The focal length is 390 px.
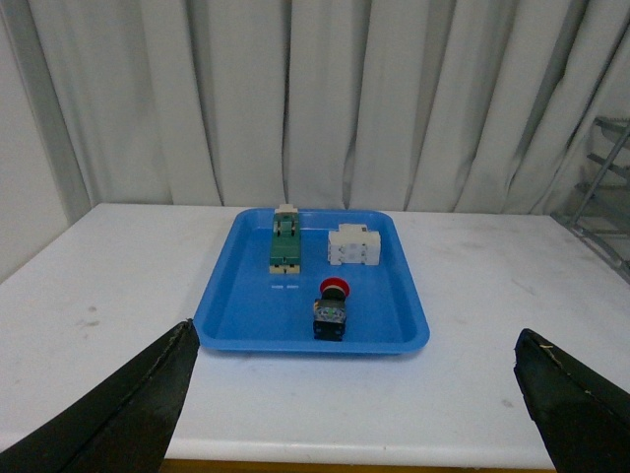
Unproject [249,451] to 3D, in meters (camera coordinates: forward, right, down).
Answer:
(0.345, -0.058, 0.185)

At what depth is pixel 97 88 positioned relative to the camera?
62.9cm

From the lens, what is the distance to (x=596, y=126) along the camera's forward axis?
652mm

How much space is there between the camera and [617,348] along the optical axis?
0.46 m

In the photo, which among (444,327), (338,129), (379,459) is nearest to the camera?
(379,459)

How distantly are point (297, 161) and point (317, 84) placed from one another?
0.438 ft

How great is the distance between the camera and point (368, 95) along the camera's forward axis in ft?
2.00

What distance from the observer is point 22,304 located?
0.51 meters

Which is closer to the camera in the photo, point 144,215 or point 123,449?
point 123,449

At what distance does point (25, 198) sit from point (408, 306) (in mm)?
583

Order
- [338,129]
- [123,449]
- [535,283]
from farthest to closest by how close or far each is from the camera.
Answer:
[338,129], [535,283], [123,449]

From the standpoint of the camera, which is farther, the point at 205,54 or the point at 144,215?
the point at 144,215

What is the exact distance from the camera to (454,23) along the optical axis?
1.811 feet

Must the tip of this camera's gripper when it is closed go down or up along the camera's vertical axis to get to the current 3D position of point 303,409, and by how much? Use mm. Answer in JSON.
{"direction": "down", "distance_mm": 141}

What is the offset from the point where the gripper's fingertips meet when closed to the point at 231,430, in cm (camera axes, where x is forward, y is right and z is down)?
(25.9, -8.5, 15.2)

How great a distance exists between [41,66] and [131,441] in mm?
730

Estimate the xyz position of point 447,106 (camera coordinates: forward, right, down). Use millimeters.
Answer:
(623, 211, -216)

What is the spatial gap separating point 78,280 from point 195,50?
0.38 meters

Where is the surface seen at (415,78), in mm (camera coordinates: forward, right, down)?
(596, 154, -250)

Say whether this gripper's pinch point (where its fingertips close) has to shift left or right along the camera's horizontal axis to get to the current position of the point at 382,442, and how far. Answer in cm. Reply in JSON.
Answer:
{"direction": "right", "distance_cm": 5.2}

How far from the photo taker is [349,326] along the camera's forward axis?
47.9 cm

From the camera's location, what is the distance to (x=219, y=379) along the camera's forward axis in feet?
1.34

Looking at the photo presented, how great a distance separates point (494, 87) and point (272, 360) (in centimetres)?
52.6

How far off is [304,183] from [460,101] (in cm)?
29.1

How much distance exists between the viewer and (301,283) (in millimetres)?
552

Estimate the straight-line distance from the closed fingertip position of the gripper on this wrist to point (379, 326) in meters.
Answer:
0.39
